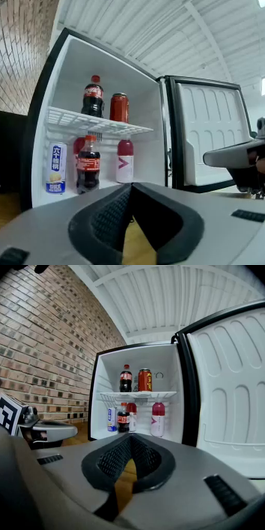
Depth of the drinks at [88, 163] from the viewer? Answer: ~26.5 cm
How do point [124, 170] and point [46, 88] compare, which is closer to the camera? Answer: Point [46, 88]
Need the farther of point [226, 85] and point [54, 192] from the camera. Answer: Point [226, 85]
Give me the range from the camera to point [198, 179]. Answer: ~31.6 cm
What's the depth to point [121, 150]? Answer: ~41.9 cm
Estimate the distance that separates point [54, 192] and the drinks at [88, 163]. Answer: ~11.4 cm
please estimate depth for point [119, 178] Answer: ~39.9 cm
